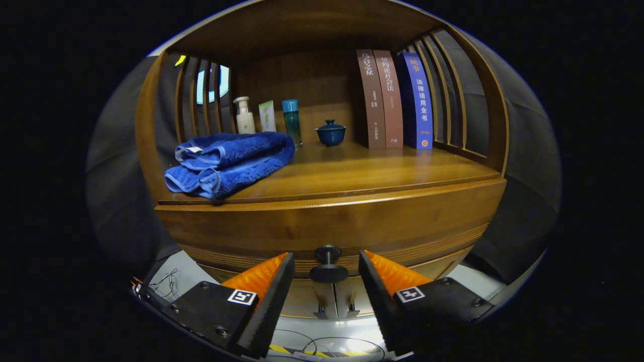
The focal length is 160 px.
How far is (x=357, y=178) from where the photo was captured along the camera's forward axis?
0.178 m

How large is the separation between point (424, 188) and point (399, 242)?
0.069 meters

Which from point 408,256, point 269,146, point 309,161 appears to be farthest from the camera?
point 309,161

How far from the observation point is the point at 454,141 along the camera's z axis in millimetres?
247

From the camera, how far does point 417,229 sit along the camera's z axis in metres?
0.147

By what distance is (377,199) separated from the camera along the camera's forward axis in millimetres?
137

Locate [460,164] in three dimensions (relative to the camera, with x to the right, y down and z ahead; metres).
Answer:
(0.212, -0.043, 0.194)

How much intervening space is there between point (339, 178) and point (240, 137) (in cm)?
18.7

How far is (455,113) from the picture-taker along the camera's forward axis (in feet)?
0.711

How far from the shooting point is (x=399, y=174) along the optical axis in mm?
178

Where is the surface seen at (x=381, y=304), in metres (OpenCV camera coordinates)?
(0.031, 0.075, 0.066)

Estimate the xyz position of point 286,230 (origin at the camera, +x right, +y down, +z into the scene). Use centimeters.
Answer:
(-3.7, 4.6, 14.6)

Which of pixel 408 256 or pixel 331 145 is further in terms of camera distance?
pixel 331 145

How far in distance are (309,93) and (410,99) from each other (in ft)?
0.930

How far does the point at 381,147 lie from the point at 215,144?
0.302 meters

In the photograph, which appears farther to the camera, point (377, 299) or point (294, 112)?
point (294, 112)

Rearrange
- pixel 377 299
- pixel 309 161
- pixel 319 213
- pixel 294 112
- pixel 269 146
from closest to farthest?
pixel 377 299, pixel 319 213, pixel 269 146, pixel 309 161, pixel 294 112

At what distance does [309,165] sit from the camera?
0.243 meters

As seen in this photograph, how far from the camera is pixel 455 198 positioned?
133mm

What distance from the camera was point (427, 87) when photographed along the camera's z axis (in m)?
0.226

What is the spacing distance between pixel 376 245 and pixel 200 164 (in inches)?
9.41

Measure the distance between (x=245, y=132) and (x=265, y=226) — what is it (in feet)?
1.043
